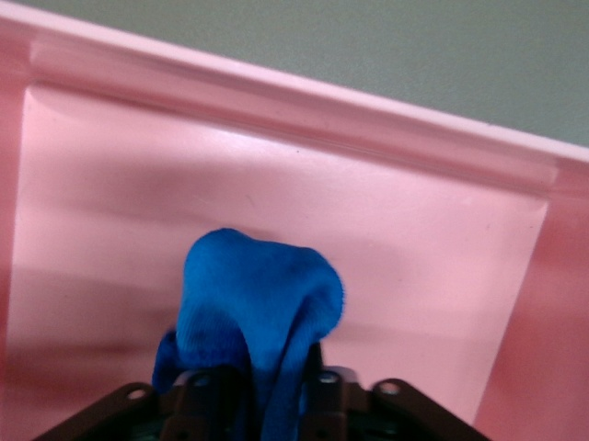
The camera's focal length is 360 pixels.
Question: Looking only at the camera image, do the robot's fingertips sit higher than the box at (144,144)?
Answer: no

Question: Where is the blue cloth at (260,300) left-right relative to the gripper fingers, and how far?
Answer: left 0.003 m

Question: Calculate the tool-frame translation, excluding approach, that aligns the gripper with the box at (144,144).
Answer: left 0.067 m / up 0.097 m

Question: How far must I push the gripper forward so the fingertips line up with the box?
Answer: 0.029 m

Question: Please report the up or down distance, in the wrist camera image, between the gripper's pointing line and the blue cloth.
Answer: up 0.032 m

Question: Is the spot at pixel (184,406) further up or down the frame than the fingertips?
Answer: down

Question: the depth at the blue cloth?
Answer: 0.139 m

